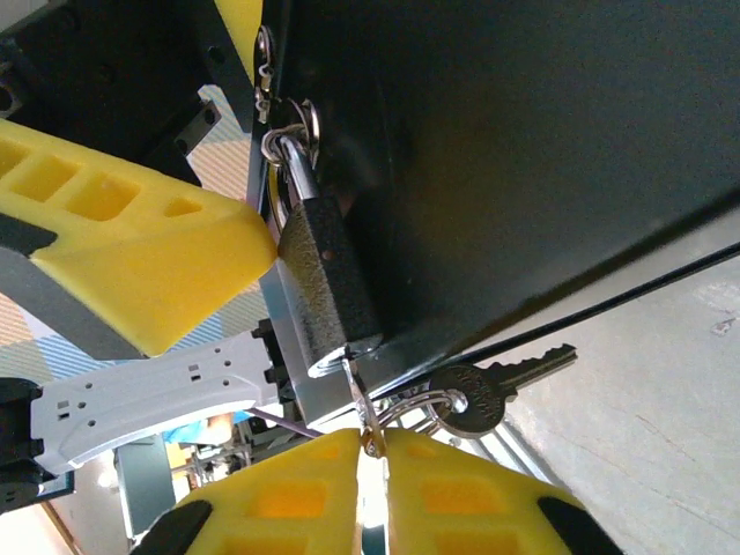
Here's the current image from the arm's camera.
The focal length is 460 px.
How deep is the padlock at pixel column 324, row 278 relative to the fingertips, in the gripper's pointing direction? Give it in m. 0.006 metres
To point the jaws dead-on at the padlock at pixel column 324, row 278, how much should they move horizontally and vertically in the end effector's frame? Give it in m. Left: 0.009 metres, then up: 0.036 metres
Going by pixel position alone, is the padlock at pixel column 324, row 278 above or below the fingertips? Above
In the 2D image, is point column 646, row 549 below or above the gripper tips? Below
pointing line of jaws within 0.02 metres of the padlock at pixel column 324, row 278 No
